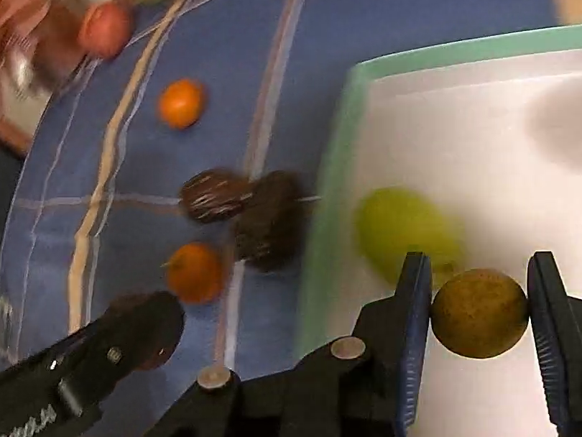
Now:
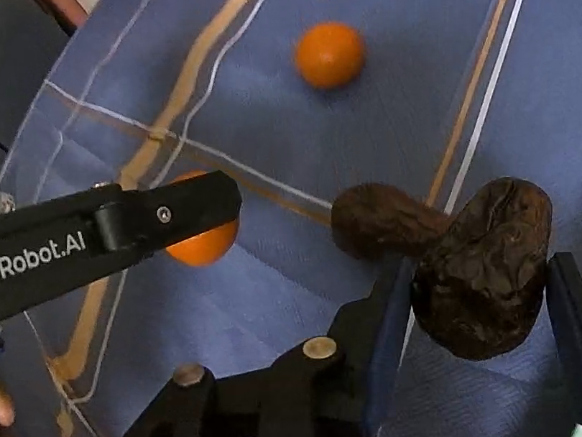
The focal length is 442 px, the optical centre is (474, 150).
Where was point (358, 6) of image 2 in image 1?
[203, 64]
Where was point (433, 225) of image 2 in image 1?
[237, 185]
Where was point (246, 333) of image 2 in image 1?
hidden
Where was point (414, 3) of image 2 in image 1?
[234, 49]
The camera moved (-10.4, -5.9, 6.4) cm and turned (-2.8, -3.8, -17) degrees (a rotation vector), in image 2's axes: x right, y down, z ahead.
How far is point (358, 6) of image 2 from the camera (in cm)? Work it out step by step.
Match in image 1: (203, 64)
Lens distortion: too large to triangulate
Estimated depth ≈ 26.9 cm
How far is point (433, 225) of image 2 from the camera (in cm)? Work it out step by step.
Match in image 1: (237, 185)
Lens distortion: too large to triangulate
Estimated depth ≈ 17.3 cm
